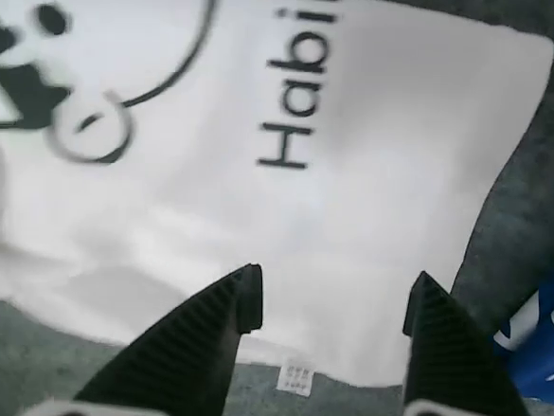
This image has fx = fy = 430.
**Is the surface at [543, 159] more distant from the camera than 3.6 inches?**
Yes

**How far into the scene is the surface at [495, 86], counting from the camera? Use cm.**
14.8 centimeters

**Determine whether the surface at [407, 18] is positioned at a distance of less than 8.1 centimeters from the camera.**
No

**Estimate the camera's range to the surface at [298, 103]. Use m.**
0.154 meters

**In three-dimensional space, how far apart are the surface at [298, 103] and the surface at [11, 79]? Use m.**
0.102 meters

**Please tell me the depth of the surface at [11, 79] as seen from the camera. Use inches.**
6.1 inches

